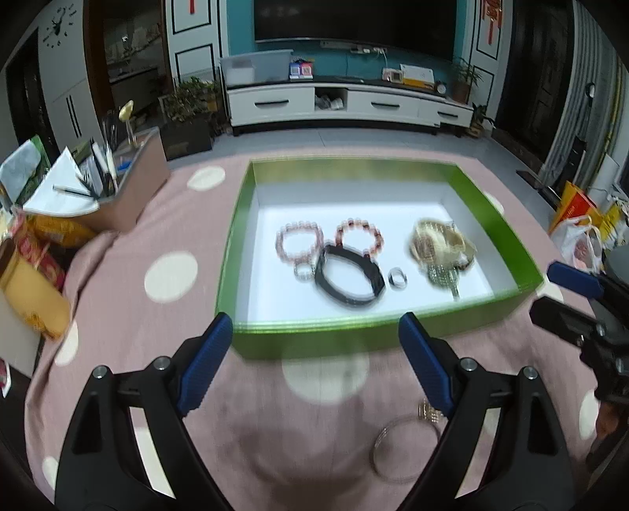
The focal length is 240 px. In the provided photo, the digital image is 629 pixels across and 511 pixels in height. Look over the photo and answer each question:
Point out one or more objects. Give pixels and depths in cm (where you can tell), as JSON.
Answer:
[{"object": "pale pink bead bracelet", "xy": [299, 240]}, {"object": "pink dotted cloth", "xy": [165, 244], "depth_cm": 27.3}]

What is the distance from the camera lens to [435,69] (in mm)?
1511

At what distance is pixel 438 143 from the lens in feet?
5.41

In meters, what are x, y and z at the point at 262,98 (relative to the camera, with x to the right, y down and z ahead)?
(-0.359, -1.035, 1.400)

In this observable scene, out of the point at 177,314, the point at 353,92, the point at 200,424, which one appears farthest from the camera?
the point at 353,92

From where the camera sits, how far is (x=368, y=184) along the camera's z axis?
30.0cm

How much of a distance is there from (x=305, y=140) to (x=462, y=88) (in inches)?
63.49

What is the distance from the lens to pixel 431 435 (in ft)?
0.44

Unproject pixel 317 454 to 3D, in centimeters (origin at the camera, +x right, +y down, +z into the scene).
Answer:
(0.2, 15.3, 13.1)

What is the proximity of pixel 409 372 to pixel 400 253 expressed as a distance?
0.14 metres

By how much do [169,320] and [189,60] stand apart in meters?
2.05

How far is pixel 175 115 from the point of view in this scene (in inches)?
54.52

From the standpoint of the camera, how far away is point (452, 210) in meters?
0.30

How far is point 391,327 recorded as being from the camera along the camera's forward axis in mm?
144

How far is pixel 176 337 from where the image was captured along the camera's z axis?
0.19m

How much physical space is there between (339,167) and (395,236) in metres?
0.11

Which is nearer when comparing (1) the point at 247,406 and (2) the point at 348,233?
(1) the point at 247,406

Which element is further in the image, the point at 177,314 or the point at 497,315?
the point at 177,314
